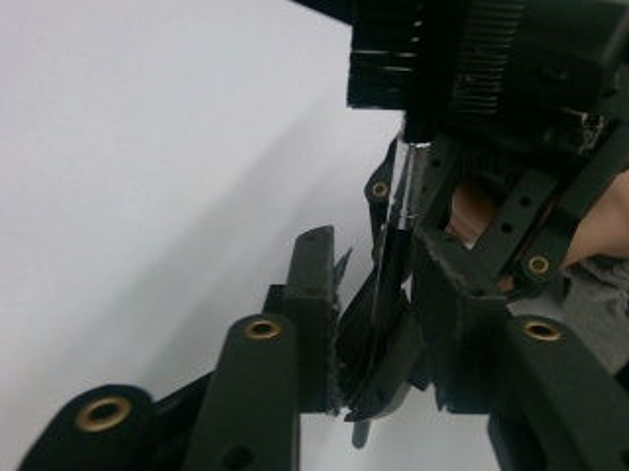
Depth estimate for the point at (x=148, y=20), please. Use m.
~0.395 m.
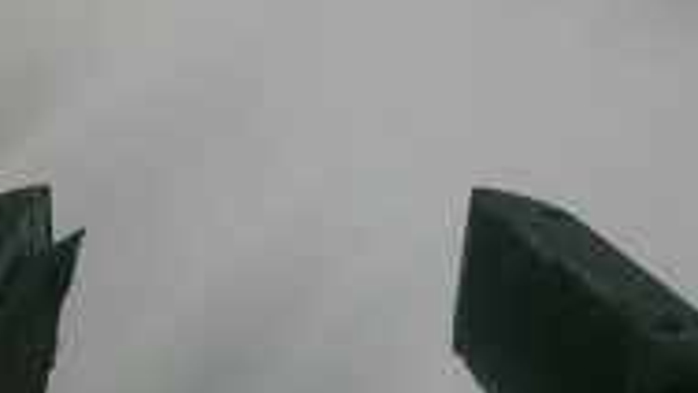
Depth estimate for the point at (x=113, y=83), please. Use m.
~0.218 m.
